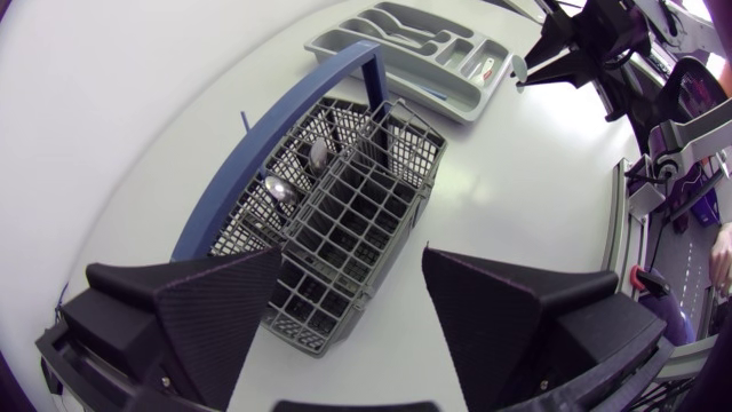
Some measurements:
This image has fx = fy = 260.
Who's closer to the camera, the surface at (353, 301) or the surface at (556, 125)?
surface at (353, 301)
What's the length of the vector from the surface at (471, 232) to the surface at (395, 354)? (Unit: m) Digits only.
0.175
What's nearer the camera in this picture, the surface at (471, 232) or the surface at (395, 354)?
surface at (395, 354)
